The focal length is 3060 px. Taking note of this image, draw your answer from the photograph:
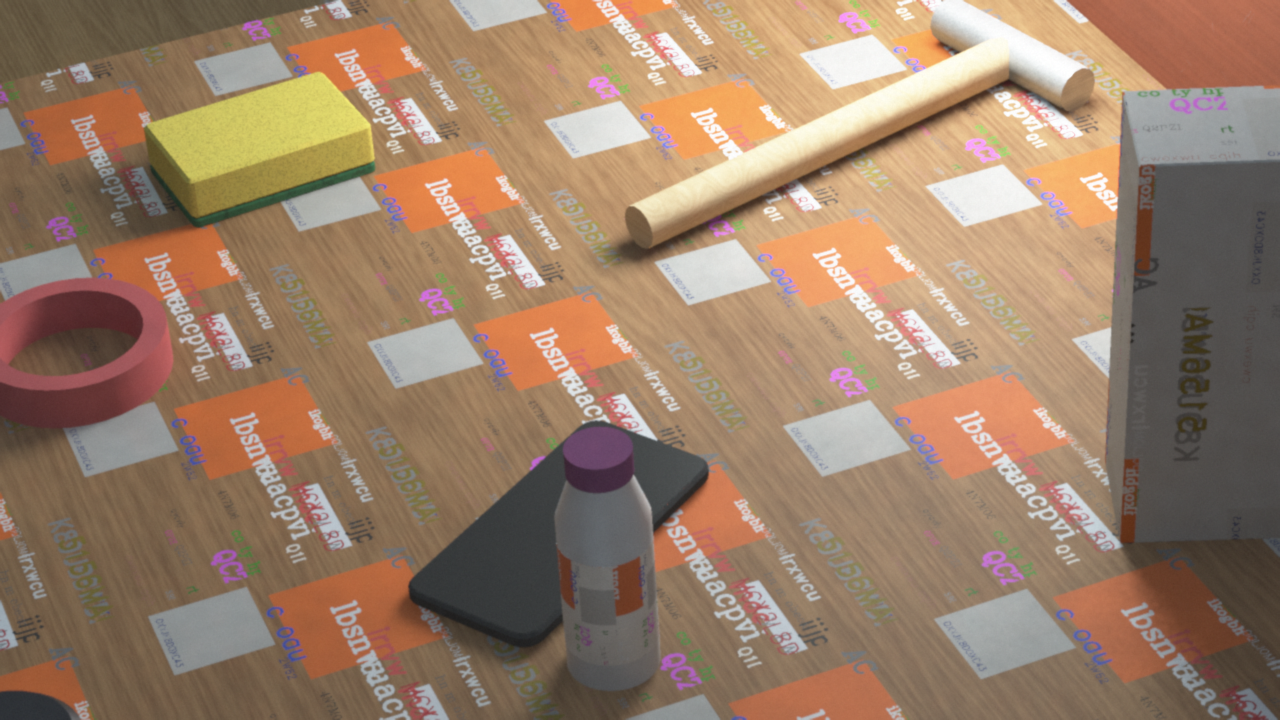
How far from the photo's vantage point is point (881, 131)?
5.613ft

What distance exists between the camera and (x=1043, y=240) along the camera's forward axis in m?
1.635

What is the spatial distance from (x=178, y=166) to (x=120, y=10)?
1.687 meters

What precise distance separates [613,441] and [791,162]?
403 mm

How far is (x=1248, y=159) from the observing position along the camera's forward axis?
4.280 feet

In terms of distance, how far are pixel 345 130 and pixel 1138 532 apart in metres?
0.528

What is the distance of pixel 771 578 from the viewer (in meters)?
1.420

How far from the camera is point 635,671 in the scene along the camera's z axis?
136.0 centimetres

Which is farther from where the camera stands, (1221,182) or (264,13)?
(264,13)

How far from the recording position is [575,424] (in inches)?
60.02

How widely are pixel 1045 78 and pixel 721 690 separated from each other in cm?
52.1

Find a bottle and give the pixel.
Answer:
[606, 564]

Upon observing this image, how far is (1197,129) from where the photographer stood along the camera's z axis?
4.351 ft

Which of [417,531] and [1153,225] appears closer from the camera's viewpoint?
[1153,225]

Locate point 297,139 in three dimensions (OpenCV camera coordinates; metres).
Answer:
(-0.190, -0.122, 1.698)

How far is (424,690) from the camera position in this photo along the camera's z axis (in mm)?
1370

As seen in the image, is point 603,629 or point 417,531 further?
point 417,531

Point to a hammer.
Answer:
(870, 119)

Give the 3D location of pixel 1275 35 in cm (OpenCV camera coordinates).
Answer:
(33.8, -17.2, 162.4)
